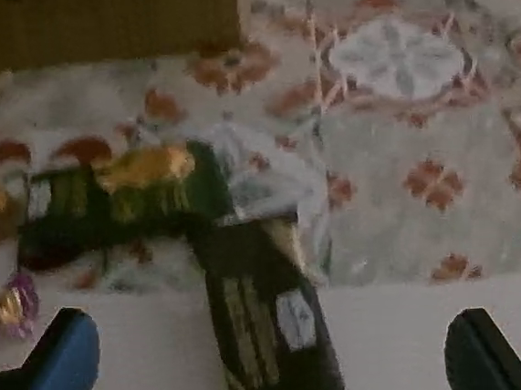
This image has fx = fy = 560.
Prompt: Which is farther from the spot the photo was taken from, the black cheese cracker packet @ (281, 369) or the green packet @ (160, 188)?
Response: The green packet.

Prompt: Can you estimate how long the green packet @ (160, 188) is?
Response: About 8.8 centimeters.

Prompt: What's the length of the vector from the green packet @ (160, 188) to the black cheese cracker packet @ (281, 369)?
Response: About 9.1 centimeters.

